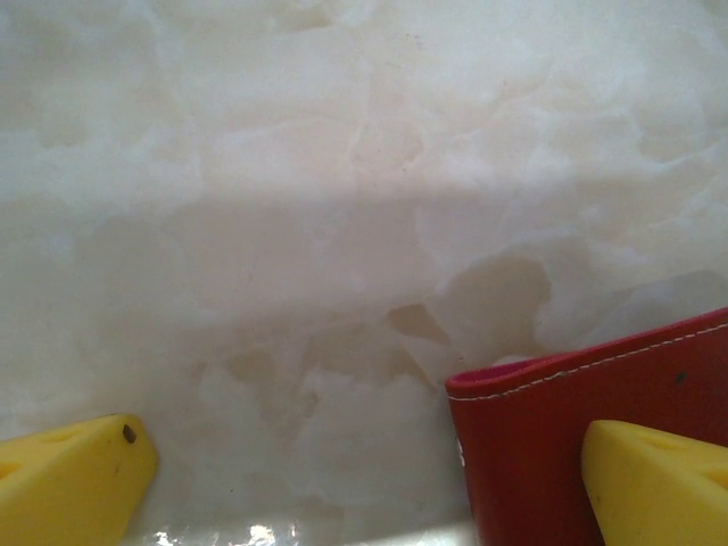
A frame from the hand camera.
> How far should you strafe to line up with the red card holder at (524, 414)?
Right by 3.3 cm
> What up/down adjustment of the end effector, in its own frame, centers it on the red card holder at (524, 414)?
Up by 0.7 cm
